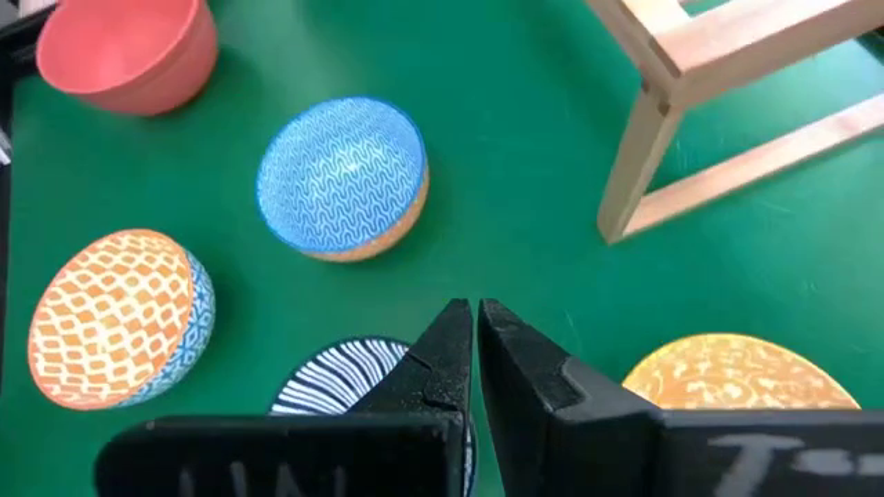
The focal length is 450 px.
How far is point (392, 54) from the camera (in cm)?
40.5
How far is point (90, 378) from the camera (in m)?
0.30
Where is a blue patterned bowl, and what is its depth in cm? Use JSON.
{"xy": [341, 173], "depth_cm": 34.1}
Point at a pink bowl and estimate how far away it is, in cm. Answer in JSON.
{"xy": [127, 50], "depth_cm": 43.3}
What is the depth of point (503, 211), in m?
0.33
